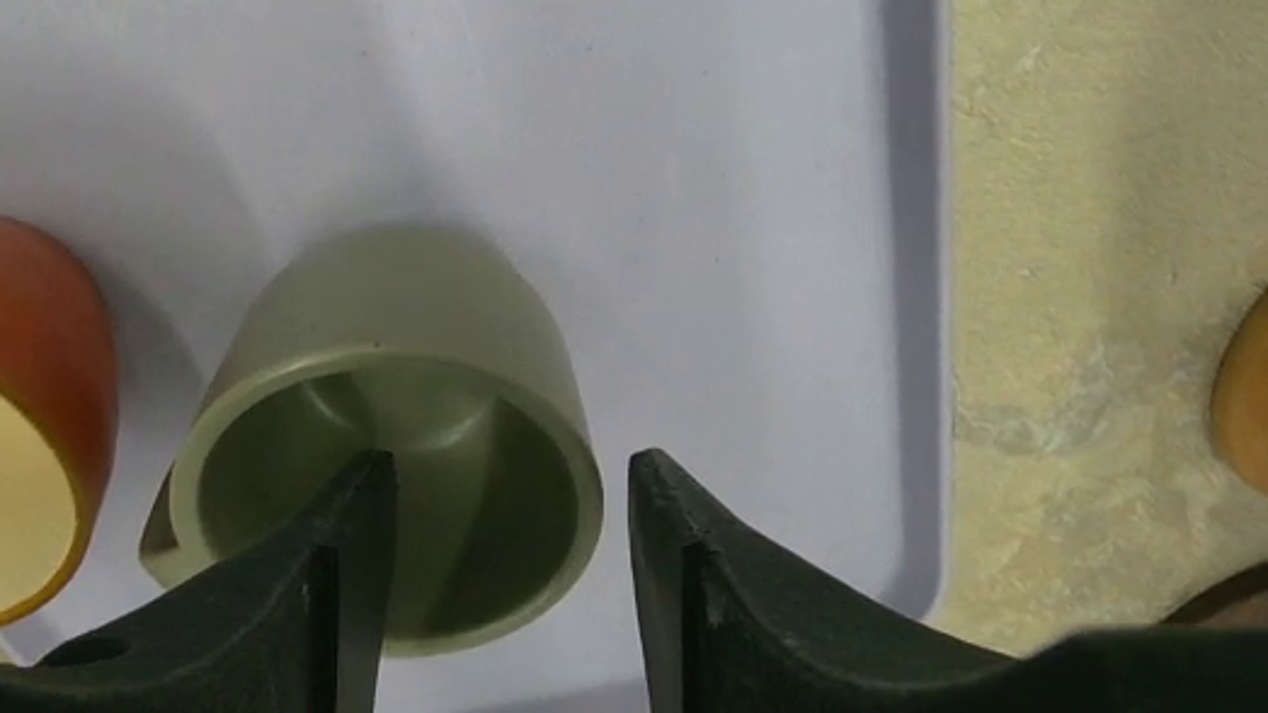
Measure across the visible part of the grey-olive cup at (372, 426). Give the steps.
Physical span ≈ 6.1 cm
Edge pixels: (214, 379), (602, 494)
Apparent span = √((602 − 214)² + (494 − 379)²) = 405 px
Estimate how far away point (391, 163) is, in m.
0.172
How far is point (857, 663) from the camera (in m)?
0.068
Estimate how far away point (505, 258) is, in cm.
18.1
